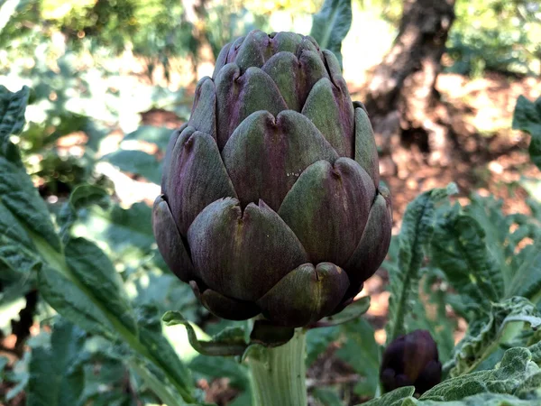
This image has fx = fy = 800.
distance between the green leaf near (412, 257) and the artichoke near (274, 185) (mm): 124
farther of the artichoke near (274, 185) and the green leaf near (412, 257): green leaf
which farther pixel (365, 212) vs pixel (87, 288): pixel (87, 288)
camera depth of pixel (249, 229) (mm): 300
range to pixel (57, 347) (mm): 443
